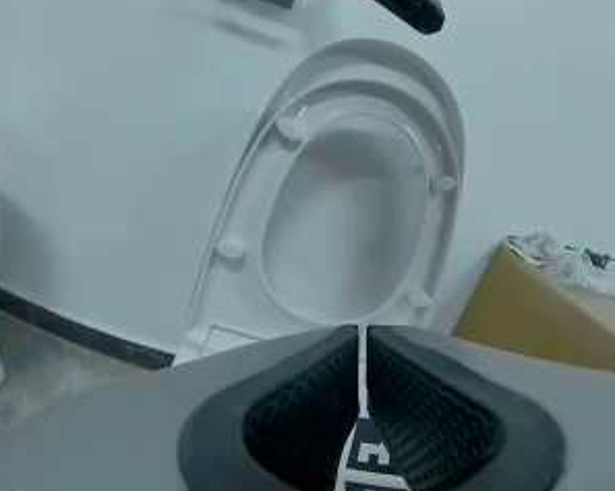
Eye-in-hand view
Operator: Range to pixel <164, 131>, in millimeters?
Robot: Somewhere near 688 millimeters.
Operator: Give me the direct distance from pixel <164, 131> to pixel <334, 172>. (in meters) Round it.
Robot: About 0.46 meters.
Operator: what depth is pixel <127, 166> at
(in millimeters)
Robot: I'd say 724 millimeters.
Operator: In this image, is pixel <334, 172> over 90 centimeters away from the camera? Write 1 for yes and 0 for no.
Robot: 0
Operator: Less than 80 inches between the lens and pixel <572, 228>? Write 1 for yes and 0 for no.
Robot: 1
